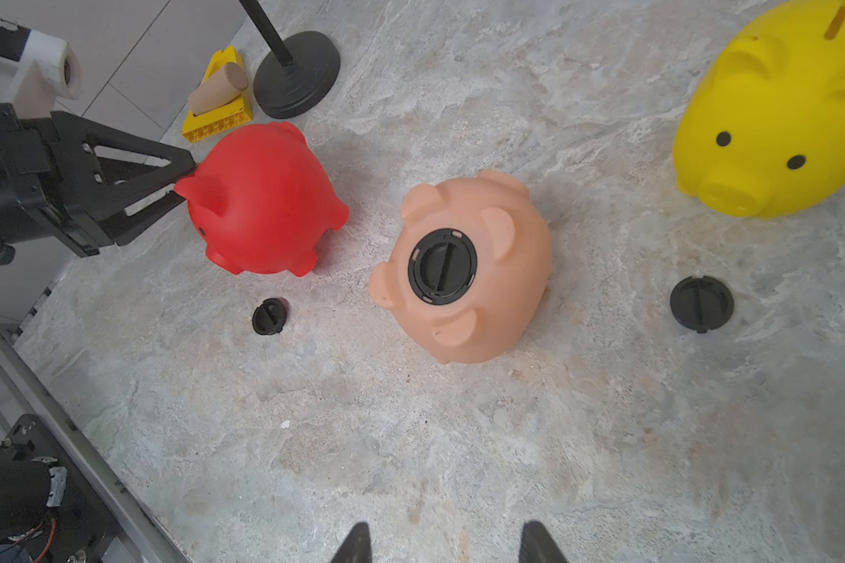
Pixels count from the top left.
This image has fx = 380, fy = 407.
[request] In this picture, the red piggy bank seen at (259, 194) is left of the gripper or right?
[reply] left
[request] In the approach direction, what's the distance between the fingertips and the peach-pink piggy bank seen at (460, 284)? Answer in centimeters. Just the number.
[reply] 14.8
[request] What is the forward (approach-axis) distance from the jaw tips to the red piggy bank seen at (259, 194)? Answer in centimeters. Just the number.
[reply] 23.9
